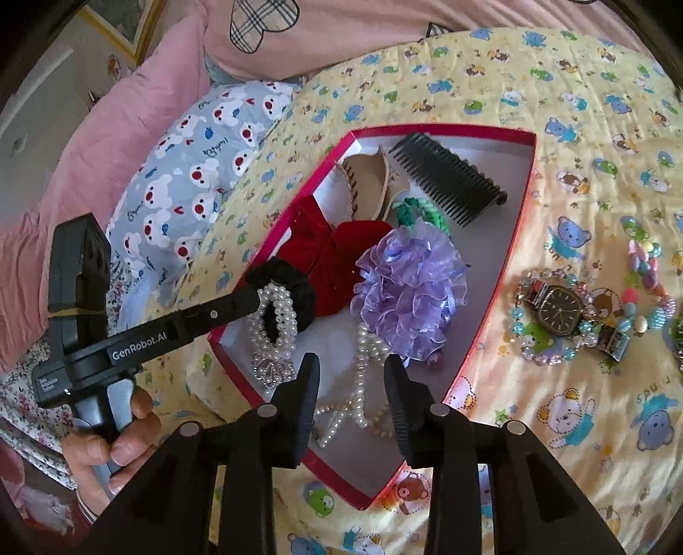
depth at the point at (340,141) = 0.27 m
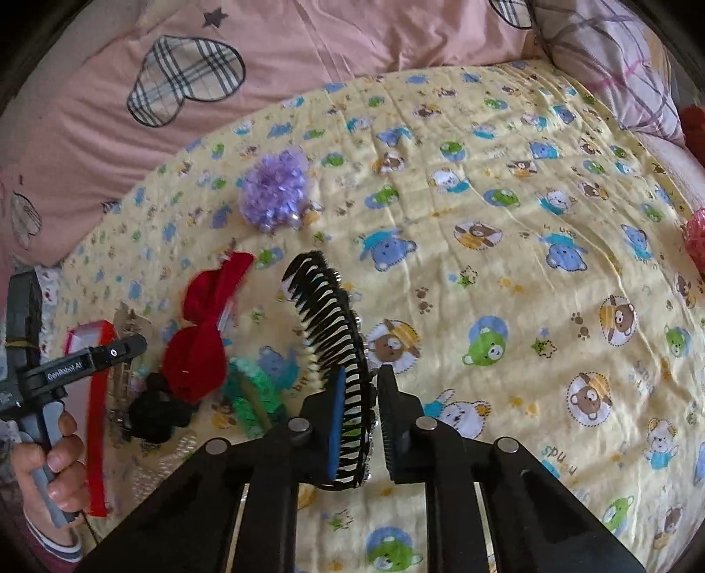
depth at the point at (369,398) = 0.11 m
